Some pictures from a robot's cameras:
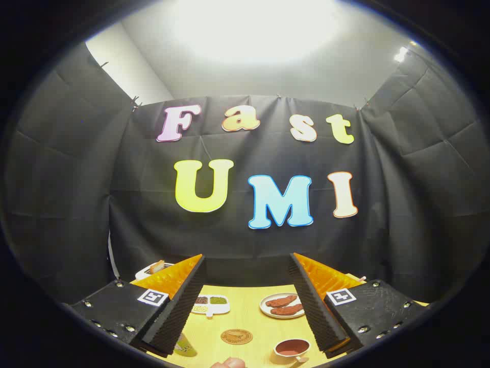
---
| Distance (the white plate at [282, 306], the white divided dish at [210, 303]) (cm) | 28 |
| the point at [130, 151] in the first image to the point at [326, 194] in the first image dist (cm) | 123 |
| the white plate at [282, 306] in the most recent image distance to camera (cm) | 44 |
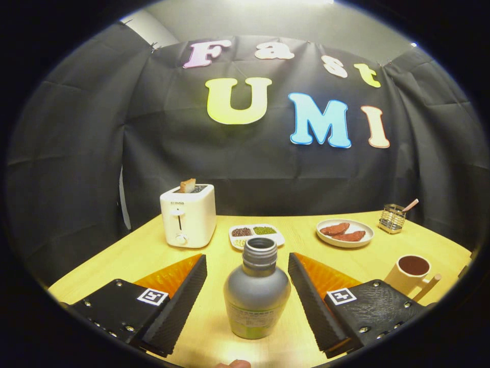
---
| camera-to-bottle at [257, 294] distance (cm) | 10 |
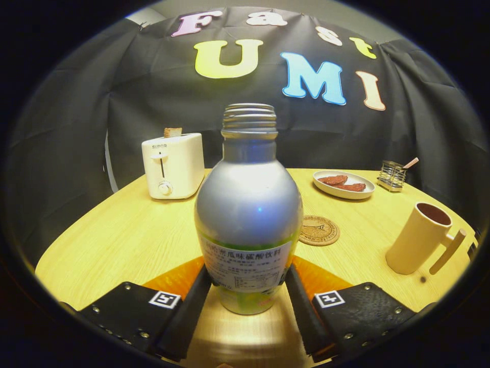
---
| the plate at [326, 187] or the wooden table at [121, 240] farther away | plate |
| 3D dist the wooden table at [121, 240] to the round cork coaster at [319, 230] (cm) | 35 |
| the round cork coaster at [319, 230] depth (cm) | 26 |
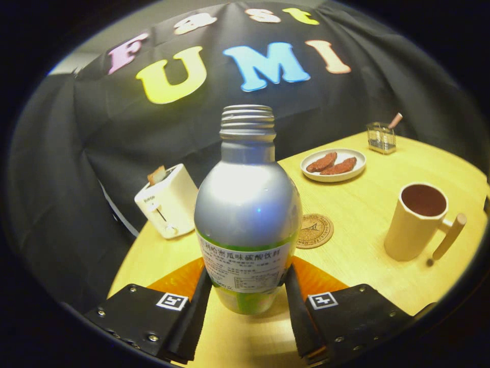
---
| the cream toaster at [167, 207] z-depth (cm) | 36 |
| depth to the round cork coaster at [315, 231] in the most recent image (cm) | 28 |
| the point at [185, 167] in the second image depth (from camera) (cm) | 70 |
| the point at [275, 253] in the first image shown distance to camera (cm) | 77 |
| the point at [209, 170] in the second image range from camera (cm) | 71 |
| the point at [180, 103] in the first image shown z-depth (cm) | 100 |
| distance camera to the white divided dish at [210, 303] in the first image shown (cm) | 47 |
